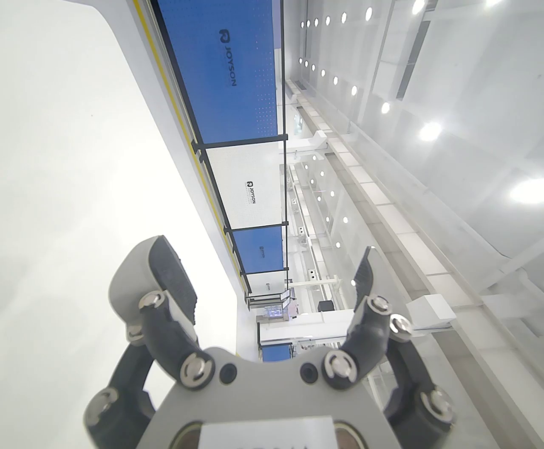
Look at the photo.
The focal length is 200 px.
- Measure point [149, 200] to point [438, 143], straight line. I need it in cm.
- approx 380 centimetres
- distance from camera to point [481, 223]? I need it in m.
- 2.32 metres, roughly.
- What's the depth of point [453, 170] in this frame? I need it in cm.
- Around 256 centimetres.
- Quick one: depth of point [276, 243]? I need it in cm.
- The camera is 320 centimetres from point [276, 243].
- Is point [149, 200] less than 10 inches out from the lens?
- nope
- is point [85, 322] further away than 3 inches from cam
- yep
